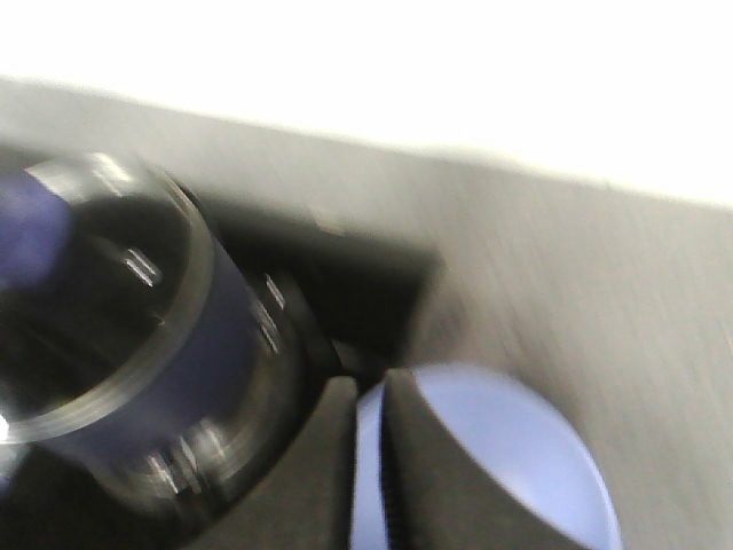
Next: the point at x=101, y=191 or the point at x=121, y=386, which is closer to the camera?
=> point at x=121, y=386
How much further from the lens than the point at x=133, y=413 is the point at x=567, y=366? Measure in millimeters. A rough figure will do.
=> 93
Looking at this photo, what's the depth of the point at x=627, y=287? Measure in millimeters. A rough figure will do.
=> 419
